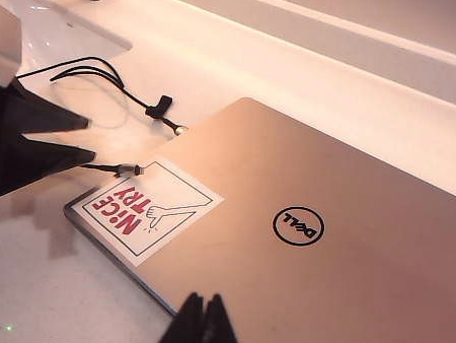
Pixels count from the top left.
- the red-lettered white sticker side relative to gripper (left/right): Left.
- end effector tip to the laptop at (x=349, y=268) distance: 25.6 cm.
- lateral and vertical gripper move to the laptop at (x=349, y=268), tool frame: Right by 7.6 cm / down by 17.3 cm.
